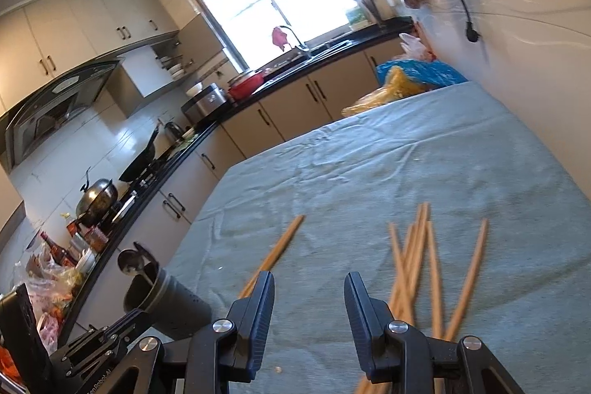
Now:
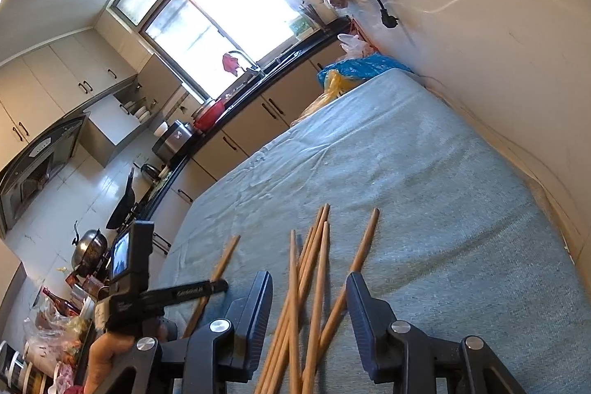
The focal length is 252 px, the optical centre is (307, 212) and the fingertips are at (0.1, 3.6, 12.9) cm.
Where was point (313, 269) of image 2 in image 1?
[422, 269]
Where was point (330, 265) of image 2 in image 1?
[441, 267]
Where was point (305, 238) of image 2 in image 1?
[405, 234]
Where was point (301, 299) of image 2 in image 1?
[411, 301]
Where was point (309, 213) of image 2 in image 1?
[404, 208]
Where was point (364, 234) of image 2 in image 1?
[476, 242]
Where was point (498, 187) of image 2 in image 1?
[587, 223]
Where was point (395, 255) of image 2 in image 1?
[509, 268]
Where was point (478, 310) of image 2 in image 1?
[577, 324]
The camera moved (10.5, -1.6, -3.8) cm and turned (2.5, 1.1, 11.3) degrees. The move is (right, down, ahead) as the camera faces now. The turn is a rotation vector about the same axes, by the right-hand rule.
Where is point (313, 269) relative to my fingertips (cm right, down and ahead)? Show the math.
In image 1: (422, 269)
Lens distortion: too large to triangulate
Depth ≈ 25.1 cm
Right of the camera = (x − centre x) × depth / focal length = (313 − 307) × 25.1 / 252 = 0.6 cm
Down from the camera = (y − centre y) × depth / focal length = (269 − 212) × 25.1 / 252 = 5.7 cm
From the fingertips = (right, down, depth) − fingertips = (0.6, 5.7, 25.1) − (0.1, 3.6, 12.9) = (0.5, 2.1, 12.2) cm
Between the fingers? no
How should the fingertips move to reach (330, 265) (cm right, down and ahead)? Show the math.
In image 1: (441, 267)
Lens distortion: too large to triangulate
Depth ≈ 24.4 cm
Right of the camera = (x − centre x) × depth / focal length = (330 − 307) × 24.4 / 252 = 2.2 cm
Down from the camera = (y − centre y) × depth / focal length = (265 − 212) × 24.4 / 252 = 5.1 cm
From the fingertips = (right, down, depth) − fingertips = (2.2, 5.1, 24.4) − (0.1, 3.6, 12.9) = (2.1, 1.5, 11.5) cm
Between the fingers? no
